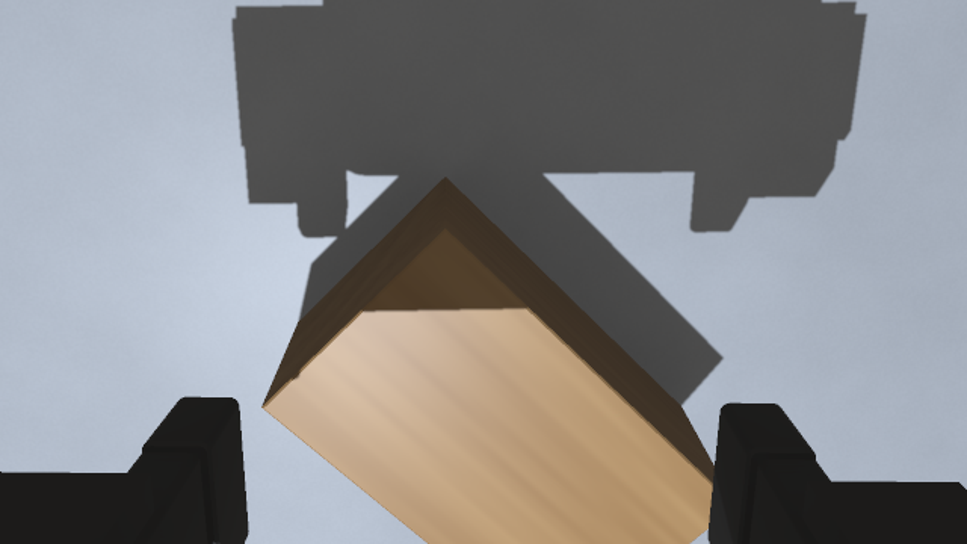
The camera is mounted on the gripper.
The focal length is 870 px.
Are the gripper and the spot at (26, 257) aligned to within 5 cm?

No

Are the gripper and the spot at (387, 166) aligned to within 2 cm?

No

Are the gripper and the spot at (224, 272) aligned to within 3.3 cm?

No

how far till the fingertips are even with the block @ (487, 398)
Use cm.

3.6 cm along the approach axis.

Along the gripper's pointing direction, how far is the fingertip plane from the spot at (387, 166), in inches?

The spot at (387, 166): 3.2 in.

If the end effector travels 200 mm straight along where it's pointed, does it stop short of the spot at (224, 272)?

No

